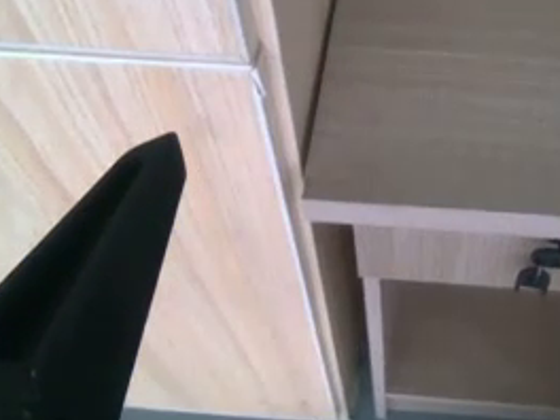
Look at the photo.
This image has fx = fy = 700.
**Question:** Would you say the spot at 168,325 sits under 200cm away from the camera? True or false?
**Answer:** True

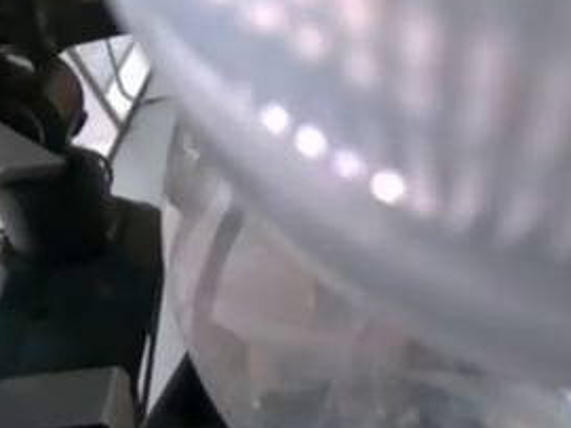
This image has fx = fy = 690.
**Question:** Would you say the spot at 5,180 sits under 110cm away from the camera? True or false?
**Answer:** True

